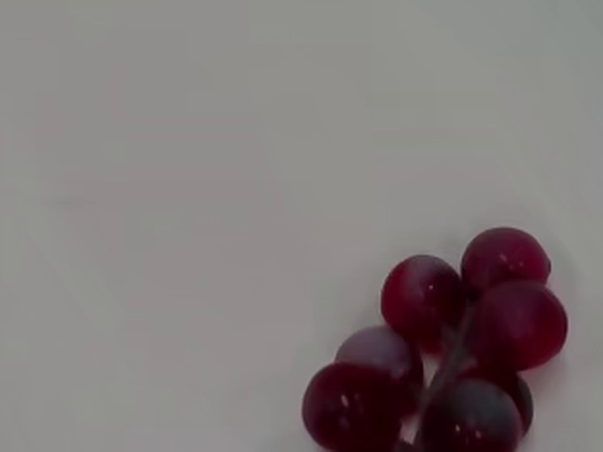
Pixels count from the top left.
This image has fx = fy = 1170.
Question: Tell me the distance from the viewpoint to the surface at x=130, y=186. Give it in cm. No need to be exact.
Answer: 26 cm

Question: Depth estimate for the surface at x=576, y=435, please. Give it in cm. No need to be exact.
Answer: 22 cm

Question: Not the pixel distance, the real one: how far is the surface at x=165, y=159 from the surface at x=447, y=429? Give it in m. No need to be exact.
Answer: 0.10 m

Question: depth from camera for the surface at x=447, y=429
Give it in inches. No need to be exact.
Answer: 8 in

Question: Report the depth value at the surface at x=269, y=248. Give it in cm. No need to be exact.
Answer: 25 cm

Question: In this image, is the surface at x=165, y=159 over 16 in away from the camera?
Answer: Nope

